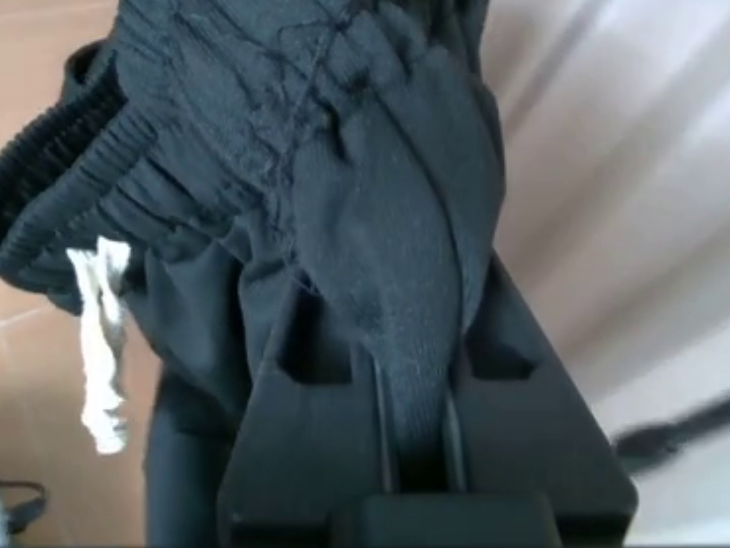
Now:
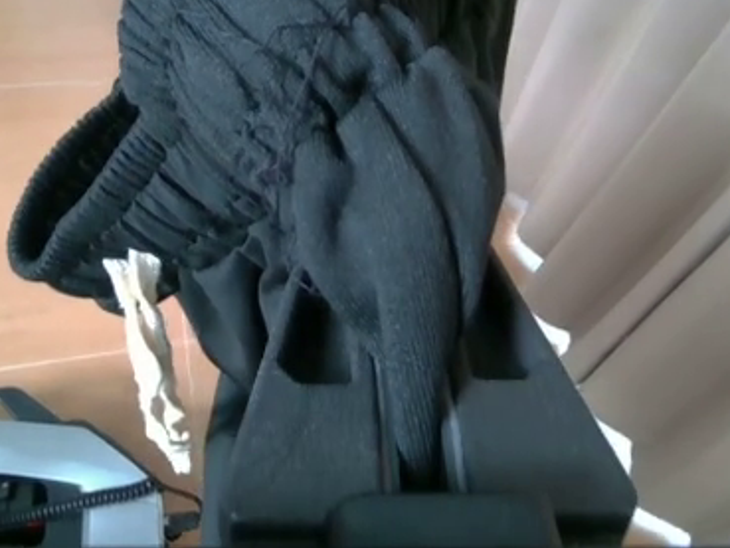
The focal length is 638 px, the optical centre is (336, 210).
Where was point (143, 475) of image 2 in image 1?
out of view
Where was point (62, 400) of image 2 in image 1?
out of view
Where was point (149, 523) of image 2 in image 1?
out of view
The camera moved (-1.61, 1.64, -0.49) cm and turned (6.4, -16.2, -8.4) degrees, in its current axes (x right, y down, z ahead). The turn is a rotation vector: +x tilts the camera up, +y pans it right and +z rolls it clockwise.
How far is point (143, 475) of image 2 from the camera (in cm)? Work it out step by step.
Match in image 1: out of view, so can't triangulate
Depth by eye ≈ 87.3 cm
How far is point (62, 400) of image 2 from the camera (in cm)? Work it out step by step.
Match in image 1: out of view, so can't triangulate
Depth by eye ≈ 114.2 cm
